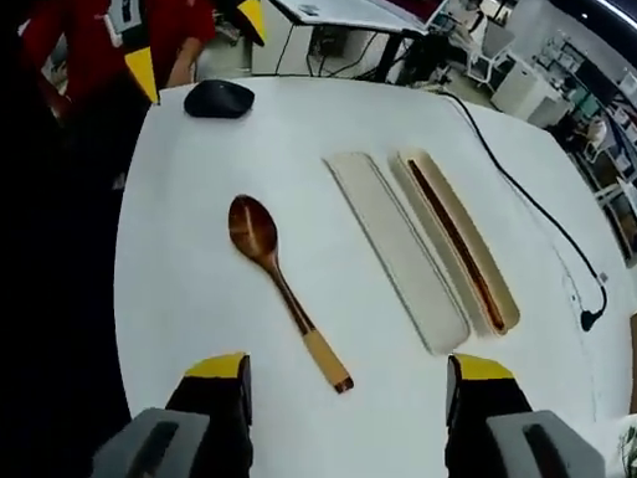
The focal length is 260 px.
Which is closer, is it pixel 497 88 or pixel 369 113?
pixel 369 113

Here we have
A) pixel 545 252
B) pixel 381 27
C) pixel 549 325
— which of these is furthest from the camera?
pixel 381 27

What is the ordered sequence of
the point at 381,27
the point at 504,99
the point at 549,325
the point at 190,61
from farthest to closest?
the point at 504,99, the point at 190,61, the point at 381,27, the point at 549,325

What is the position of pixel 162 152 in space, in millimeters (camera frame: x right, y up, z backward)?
(-187, 102, -259)

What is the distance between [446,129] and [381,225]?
27.6cm

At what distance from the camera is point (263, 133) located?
0.299m

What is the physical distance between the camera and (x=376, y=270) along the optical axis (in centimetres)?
23.7

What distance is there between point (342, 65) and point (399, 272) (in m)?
2.318

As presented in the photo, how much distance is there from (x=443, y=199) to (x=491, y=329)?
161 mm

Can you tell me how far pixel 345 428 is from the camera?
0.538ft

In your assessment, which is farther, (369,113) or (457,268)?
(369,113)

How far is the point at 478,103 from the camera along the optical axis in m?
2.288

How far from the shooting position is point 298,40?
1522mm

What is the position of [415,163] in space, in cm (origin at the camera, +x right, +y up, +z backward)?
(12.2, 9.8, -31.0)

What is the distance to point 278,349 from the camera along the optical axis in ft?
0.617

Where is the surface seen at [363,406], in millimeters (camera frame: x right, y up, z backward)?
(32, -133, -175)

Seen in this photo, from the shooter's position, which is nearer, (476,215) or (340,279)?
(340,279)

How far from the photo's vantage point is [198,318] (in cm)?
18.7

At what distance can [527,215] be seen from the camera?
1.102ft

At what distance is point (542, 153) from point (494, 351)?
637 mm

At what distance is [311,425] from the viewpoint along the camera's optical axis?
16.2 cm

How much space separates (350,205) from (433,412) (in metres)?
0.219

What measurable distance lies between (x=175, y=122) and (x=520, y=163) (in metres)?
0.635
